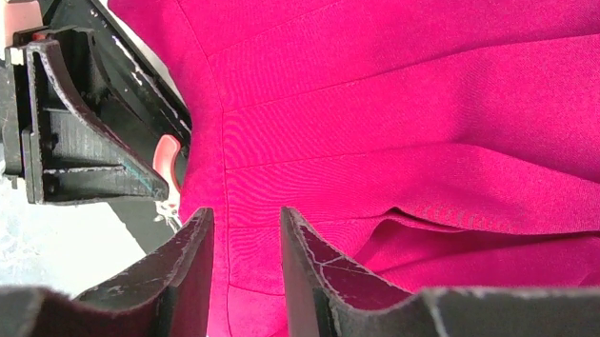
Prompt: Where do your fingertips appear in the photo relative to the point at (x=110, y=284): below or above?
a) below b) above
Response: b

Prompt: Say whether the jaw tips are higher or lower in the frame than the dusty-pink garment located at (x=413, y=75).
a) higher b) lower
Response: b

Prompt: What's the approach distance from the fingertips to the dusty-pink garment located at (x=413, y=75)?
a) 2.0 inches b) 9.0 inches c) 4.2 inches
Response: c

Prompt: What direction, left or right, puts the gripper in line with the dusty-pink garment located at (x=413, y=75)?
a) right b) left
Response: a

